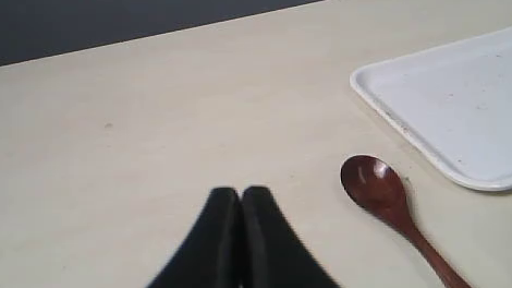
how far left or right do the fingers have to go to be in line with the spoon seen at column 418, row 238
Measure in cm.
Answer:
Probably 11.7 cm right.
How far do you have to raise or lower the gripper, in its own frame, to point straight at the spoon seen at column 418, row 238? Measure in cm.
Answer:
Move 14.2 cm down.
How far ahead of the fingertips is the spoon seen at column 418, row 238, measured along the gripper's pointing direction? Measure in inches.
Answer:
Around 7.4 in to go.
